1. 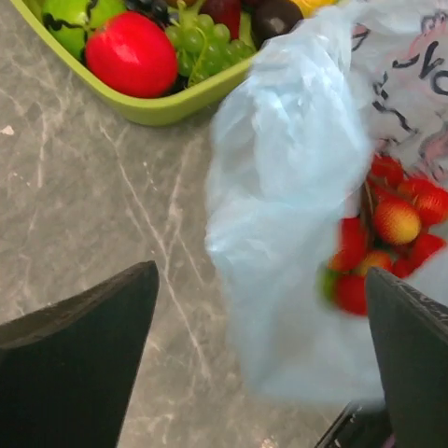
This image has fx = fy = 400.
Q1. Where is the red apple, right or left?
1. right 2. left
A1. 2

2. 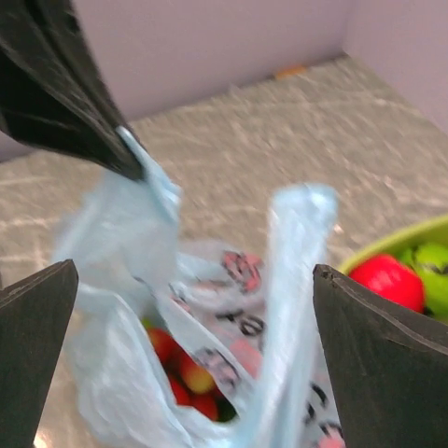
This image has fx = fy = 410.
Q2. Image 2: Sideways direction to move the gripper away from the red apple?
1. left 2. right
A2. 1

